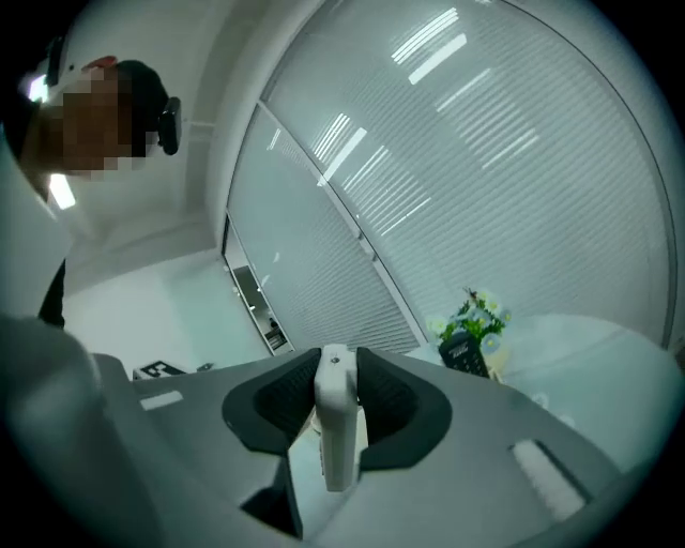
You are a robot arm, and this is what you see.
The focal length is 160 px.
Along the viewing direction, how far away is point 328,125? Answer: 54.3 cm from the camera.
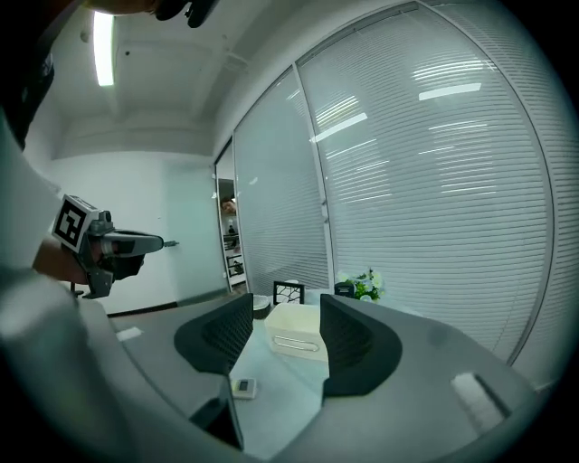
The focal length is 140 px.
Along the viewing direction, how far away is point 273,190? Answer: 101.5 cm from the camera.
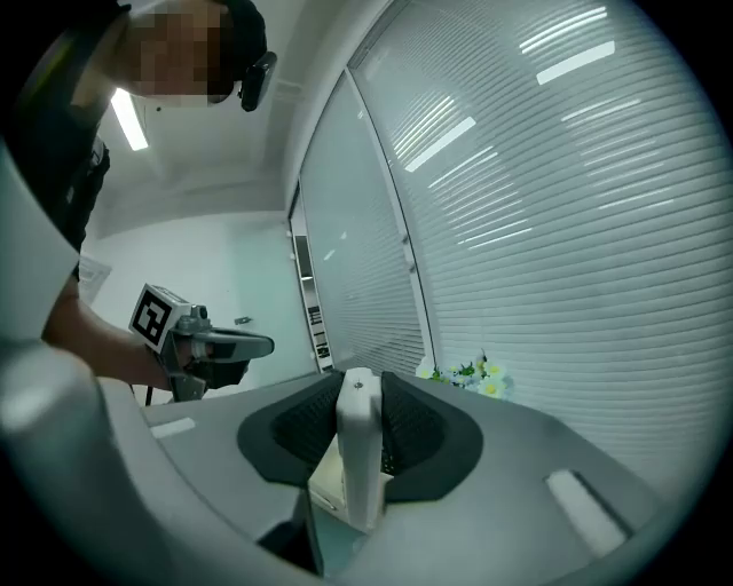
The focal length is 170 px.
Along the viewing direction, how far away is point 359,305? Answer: 90.0 cm from the camera.
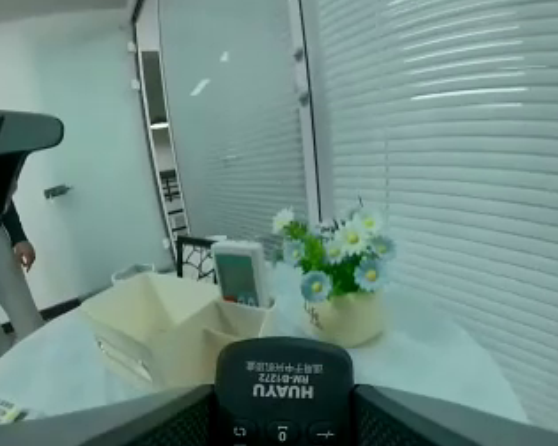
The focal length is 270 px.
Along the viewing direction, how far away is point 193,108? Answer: 109.9 cm from the camera.
